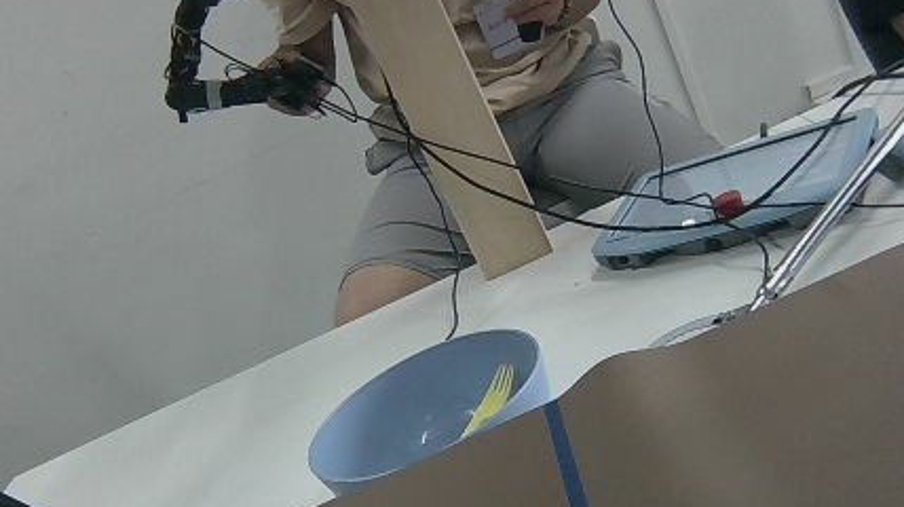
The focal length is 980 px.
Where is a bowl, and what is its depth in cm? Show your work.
Location: (410, 412)
Edge pixels: (309, 456), (540, 351)
Size in the image = √((540 − 309)² + (456 − 351)²) = 254 px
True size ≈ 19.5 cm
Depth = focal length × true size / size in the image = 980 × 19.5 / 254 = 75.2 cm
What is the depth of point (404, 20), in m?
1.110
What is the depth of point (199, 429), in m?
1.212
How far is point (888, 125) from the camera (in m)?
1.051
